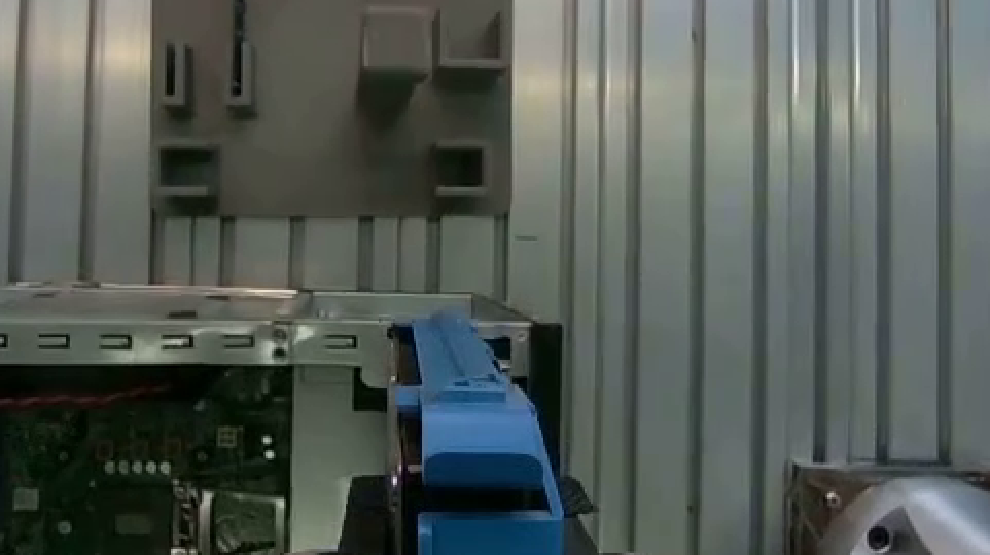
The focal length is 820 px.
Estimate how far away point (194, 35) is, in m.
0.47
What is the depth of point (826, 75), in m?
0.50
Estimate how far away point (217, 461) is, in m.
0.45
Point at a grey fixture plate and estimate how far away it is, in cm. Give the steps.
Location: (363, 103)
Edges: (153, 28), (509, 28)
Size in pixels = 509 - 153 = 356 px
True size: about 20.2 cm
Depth = focal length * true size / size in pixels = 820 * 20.2 / 356 = 46.5 cm
